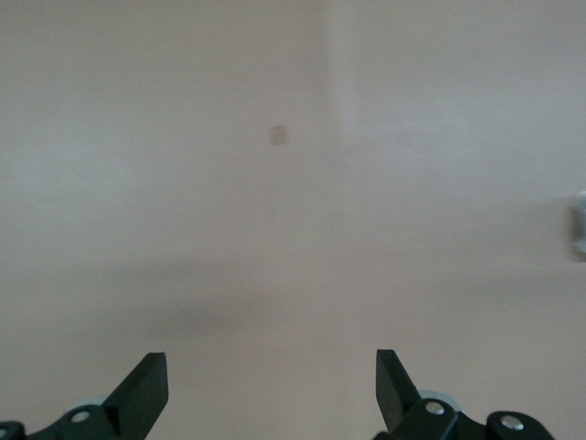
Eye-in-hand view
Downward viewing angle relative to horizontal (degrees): 85
